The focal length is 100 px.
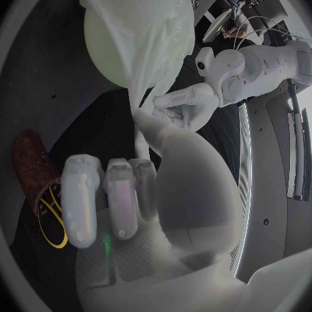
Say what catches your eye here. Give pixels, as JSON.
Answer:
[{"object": "mask", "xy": [160, 25]}, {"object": "pale round balloon", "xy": [98, 43]}]

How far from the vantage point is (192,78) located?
1.128 meters

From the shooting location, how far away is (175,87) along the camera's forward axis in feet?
2.928

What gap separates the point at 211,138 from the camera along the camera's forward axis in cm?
101.3

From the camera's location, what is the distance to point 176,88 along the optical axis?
909mm
